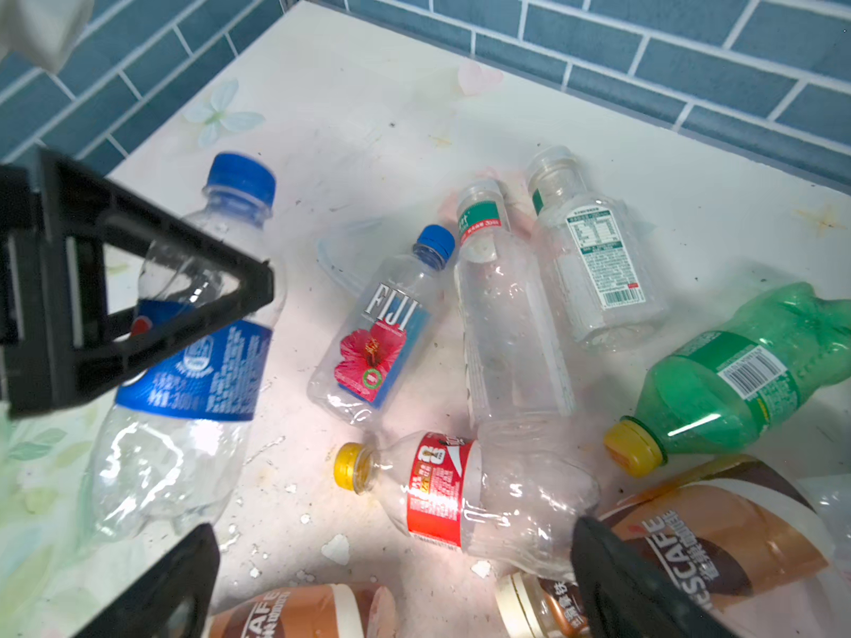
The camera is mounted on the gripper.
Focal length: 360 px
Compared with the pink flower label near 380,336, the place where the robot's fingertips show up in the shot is lower.
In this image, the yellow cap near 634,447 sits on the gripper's right.
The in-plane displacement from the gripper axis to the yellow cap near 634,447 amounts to 149 millimetres right and 67 millimetres down.
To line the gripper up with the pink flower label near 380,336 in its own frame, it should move 5 millimetres left and 29 millimetres down.
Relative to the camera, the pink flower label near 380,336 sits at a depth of 255 millimetres.
